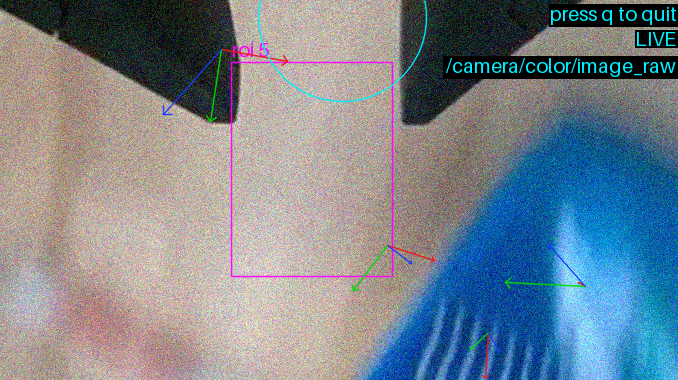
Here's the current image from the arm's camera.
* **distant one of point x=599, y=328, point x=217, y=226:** point x=217, y=226
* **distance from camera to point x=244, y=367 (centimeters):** 32.8
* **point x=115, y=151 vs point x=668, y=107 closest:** point x=668, y=107
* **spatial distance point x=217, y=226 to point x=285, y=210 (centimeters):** 3.3
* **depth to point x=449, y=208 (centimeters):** 23.9
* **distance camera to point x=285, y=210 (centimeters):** 26.3
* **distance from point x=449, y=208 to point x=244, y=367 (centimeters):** 14.2
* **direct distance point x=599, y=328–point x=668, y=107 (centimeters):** 6.5
